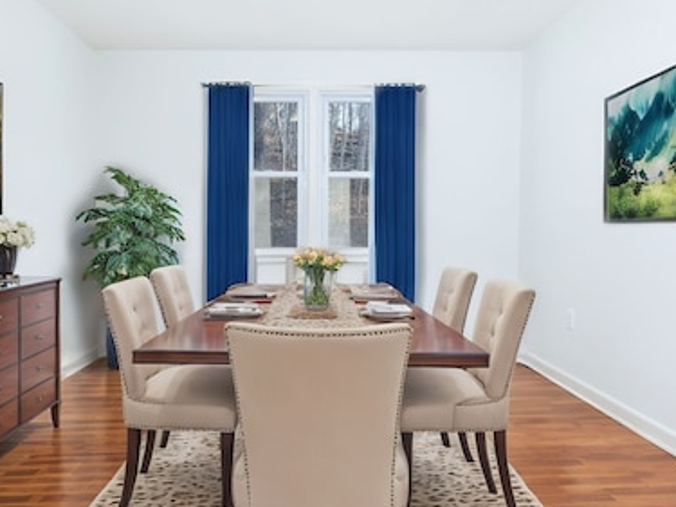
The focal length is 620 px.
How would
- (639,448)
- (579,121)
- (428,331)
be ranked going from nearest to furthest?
(428,331) → (639,448) → (579,121)

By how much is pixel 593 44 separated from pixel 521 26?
0.82 meters

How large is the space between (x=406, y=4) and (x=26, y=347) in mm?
3317

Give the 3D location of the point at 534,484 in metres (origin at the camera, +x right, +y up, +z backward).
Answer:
(0.89, -1.06, -2.86)

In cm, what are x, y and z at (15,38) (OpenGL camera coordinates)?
(-212, 141, -395)

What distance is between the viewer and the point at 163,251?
5035mm

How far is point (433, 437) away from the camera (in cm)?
355

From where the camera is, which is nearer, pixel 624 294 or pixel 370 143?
pixel 624 294

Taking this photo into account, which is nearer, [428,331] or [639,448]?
[428,331]

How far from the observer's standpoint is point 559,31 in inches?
189

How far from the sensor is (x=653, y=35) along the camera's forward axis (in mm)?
3556

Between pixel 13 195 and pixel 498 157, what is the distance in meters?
4.01

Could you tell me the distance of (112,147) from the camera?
547cm

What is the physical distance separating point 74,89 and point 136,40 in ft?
2.20

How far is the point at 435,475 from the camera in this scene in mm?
2940

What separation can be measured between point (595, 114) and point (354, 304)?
7.84 ft

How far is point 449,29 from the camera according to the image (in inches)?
195

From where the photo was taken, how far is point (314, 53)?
5510 mm

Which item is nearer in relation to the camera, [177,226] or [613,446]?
[613,446]

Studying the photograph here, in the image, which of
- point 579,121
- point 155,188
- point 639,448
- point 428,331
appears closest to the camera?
point 428,331

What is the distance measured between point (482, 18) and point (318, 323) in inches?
130

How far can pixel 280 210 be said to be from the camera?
5.69m

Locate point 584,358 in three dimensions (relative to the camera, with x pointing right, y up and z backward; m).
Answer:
(1.72, -0.73, -4.37)
